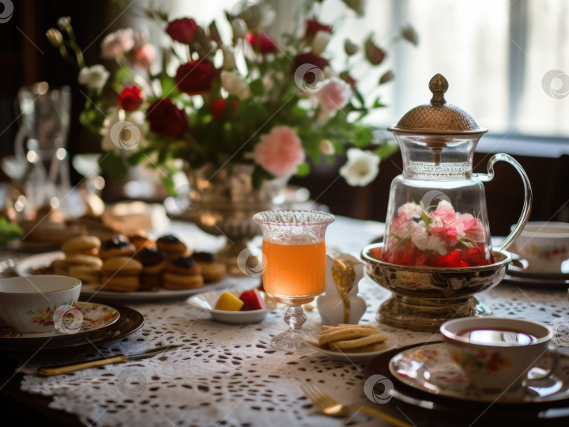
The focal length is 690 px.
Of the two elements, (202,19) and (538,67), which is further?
(202,19)

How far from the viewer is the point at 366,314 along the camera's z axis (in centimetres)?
127

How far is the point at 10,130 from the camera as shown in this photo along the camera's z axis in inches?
198

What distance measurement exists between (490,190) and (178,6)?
144 inches

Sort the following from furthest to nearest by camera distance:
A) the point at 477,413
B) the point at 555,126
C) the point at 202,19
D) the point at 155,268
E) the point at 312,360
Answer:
the point at 202,19 → the point at 555,126 → the point at 155,268 → the point at 312,360 → the point at 477,413

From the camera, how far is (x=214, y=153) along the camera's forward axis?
1.56m

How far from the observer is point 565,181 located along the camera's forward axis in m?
1.96

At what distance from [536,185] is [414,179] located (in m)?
1.17

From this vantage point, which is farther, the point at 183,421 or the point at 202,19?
the point at 202,19

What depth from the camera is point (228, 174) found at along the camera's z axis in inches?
62.5

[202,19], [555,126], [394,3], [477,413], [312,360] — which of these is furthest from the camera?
[202,19]

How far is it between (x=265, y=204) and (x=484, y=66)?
8.31ft

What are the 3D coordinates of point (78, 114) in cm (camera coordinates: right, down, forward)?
(-162, -78, 544)

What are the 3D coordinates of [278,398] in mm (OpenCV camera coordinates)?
(-8, 236, 882)

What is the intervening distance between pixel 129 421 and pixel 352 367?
33 centimetres

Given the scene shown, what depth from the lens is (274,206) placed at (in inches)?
64.7

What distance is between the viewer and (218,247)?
1780mm

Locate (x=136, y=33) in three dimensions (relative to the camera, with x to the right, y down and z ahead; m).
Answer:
(-0.36, -0.43, 1.67)

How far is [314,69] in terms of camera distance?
1510 millimetres

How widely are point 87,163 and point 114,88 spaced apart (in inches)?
31.6

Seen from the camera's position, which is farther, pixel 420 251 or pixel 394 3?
pixel 394 3

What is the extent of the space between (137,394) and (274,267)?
32 centimetres

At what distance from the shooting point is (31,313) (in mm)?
1057
